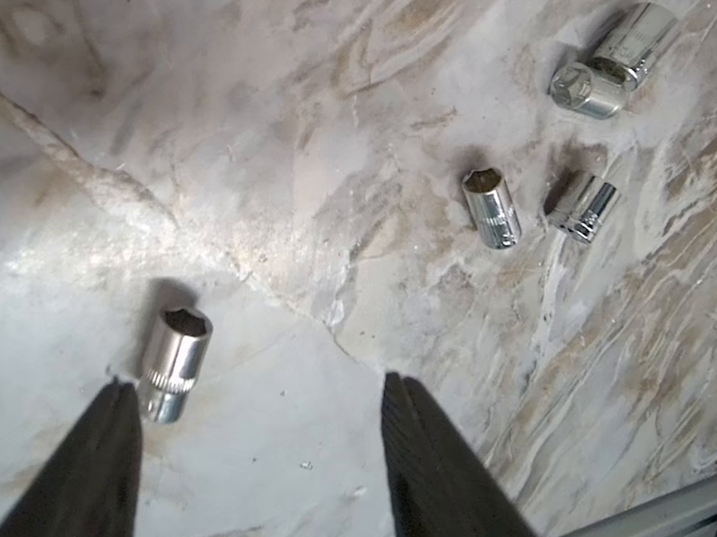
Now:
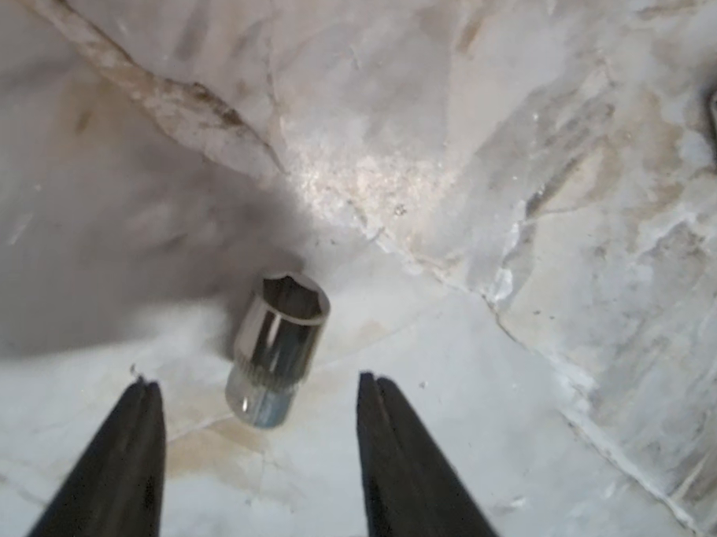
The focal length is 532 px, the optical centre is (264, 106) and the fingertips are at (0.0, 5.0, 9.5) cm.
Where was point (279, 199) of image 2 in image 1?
[178, 252]
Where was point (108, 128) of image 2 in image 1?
[58, 203]
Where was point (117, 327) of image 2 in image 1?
[53, 354]
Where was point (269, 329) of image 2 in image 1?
[171, 348]
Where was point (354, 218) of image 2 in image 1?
[231, 265]
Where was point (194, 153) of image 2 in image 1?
[118, 220]
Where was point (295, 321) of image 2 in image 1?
[193, 339]
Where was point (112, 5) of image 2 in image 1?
[67, 119]
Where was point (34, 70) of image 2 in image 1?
[8, 162]
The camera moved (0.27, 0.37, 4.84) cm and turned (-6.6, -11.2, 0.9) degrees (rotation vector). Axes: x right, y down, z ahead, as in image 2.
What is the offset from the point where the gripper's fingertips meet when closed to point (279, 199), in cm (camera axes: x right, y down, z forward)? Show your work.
In image 1: (178, 252)
Lens distortion: small, but non-square pixels can throw off triangulation
Estimated depth ≈ 10.4 cm
Right of the camera = (x - centre x) * depth / focal length = (279 - 264) * 10.4 / 532 = 0.3 cm
Down from the camera = (y - centre y) * depth / focal length = (199 - 106) * 10.4 / 532 = 1.8 cm
From the fingertips = (right, down, depth) - fingertips = (0.3, 1.8, 10.4) - (0.0, 5.0, 9.5) = (0.3, -3.2, 0.9) cm
Would the fingertips close on that exact spot? no
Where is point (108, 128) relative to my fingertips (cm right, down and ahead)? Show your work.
In image 1: (58, 203)
Lens distortion: small
Corrected for the turn = (58, 203) rotated by (6.6, 11.2, -0.9) degrees = (174, 139)
Shift in x = 174 - 108 = 66 px
Pixels from centre = 174 - 264 = -90 px
Depth = (focal length * move right - pixels from centre * move ahead) / shift = (532 * 0.27 - (-90) * 4.84) / 66 = (143.64 - (-435.6)) / 66 = 579.24 / 66 = 8.8 cm
Right of the camera = (x - centre x) * depth / focal length = (108 - 264) * 8.8 / 532 = -2.6 cm
Down from the camera = (y - centre y) * depth / focal length = (128 - 106) * 8.8 / 532 = 0.4 cm
From the fingertips = (right, down, depth) - fingertips = (-2.6, 0.4, 8.8) - (0.0, 5.0, 9.5) = (-2.6, -4.6, -0.7) cm
Would the fingertips close on that exact spot? no
